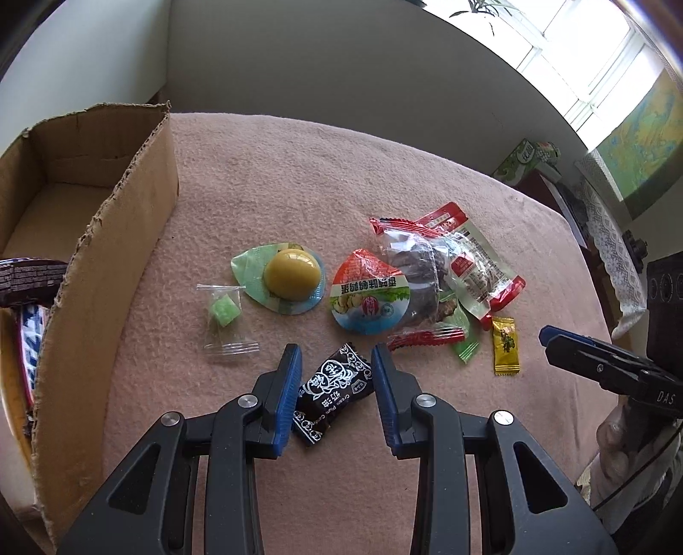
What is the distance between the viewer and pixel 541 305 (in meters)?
0.216

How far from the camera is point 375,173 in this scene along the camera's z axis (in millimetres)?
208

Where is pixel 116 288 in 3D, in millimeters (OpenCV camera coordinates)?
(-95, 2, 83)

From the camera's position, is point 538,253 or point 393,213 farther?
point 538,253

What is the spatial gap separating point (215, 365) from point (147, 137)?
0.425ft

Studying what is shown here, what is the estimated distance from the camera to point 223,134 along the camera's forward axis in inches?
6.97

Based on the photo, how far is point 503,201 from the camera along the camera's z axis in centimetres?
28.1

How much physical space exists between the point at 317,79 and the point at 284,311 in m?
0.631

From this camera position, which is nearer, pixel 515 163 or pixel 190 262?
pixel 190 262

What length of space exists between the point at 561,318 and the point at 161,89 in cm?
90.7

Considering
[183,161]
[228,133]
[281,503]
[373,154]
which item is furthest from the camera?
[373,154]

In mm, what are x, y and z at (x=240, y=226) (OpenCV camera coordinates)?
(-57, -34, 146)

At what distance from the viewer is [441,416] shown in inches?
2.75

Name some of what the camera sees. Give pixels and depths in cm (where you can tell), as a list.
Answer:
- cardboard box (107, 239)
- round red-and-white egg pack (369, 297): 13.3 cm
- black plum candy (335, 395): 11.0 cm
- yellow jelly cup (293, 276): 12.9 cm

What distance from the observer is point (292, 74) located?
478 millimetres

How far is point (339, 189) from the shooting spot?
0.184 metres

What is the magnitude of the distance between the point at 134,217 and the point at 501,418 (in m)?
0.159

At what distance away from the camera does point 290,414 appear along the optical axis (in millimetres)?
86
